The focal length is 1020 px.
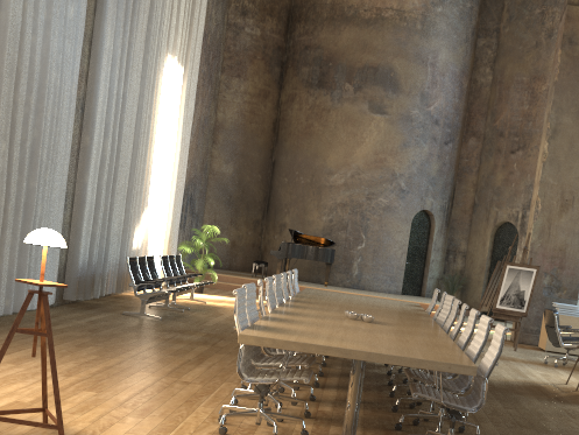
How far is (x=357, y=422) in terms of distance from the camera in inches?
299

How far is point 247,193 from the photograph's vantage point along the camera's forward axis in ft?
90.3

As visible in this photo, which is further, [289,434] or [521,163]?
[521,163]

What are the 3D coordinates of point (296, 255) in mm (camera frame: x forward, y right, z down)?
(24826, 171, 931)

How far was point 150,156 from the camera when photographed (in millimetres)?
19090

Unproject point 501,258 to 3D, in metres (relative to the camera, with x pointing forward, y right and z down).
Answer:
(26.92, 5.62, 1.06)

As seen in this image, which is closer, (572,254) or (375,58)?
(572,254)

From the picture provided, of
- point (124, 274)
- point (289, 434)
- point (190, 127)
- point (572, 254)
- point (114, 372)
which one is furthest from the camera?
point (190, 127)

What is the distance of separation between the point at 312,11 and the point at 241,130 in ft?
11.6

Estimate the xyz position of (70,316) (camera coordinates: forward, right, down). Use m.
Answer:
(13.69, -2.88, 1.31)

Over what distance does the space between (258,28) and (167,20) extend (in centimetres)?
843

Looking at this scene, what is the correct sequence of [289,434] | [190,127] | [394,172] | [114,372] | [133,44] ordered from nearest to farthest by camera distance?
1. [289,434]
2. [114,372]
3. [133,44]
4. [190,127]
5. [394,172]

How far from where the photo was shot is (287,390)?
31.6 feet

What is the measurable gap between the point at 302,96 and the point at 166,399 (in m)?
19.6

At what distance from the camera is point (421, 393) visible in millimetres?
7069

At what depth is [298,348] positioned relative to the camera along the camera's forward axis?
266 inches

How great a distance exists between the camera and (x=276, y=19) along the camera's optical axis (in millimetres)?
27828

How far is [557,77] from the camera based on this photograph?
64.5 ft

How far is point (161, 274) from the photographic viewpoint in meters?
21.3

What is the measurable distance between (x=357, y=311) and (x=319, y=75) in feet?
55.5

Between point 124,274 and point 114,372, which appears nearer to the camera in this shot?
point 114,372

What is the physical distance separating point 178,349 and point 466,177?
58.0ft

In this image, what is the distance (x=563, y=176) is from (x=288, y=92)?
398 inches
